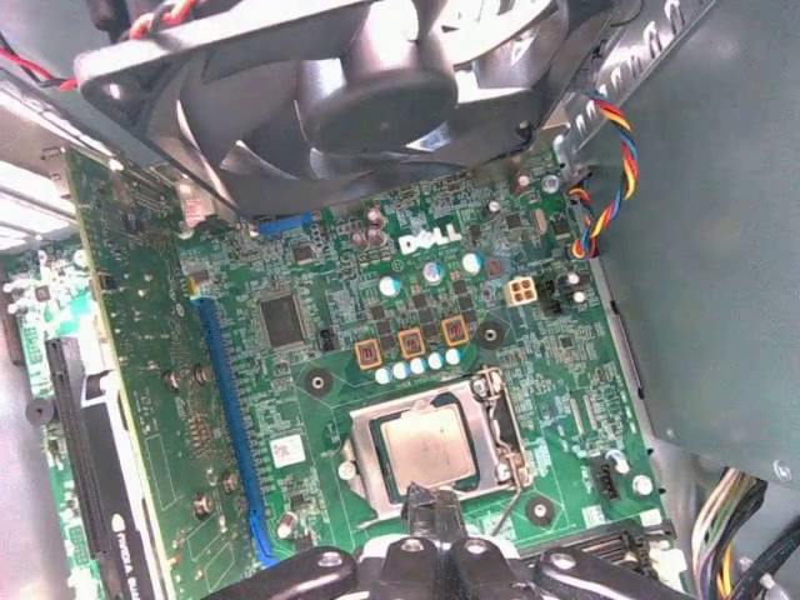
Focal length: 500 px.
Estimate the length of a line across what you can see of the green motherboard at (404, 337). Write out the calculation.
Actual size ~ 18.3 cm
Endpoints: (121, 376), (604, 311)
Apparent size = sqrt((604 - 121)**2 + (376 - 311)**2) = 487 px
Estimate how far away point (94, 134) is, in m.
0.146
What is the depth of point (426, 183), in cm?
21.5
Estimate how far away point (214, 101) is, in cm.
10.4
